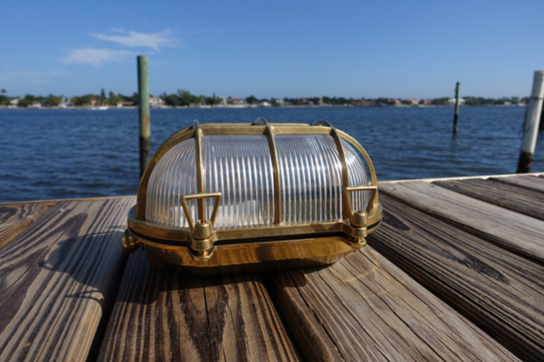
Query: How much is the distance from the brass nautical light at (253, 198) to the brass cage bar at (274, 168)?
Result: 35 millimeters
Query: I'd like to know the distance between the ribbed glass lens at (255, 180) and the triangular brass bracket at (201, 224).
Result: 75 millimeters
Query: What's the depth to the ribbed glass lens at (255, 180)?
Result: 409 millimeters
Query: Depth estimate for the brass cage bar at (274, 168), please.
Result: 410 millimeters
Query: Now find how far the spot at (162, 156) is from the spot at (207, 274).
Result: 126 millimeters
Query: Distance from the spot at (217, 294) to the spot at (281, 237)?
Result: 83 millimeters
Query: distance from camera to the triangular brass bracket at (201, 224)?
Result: 359 millimeters
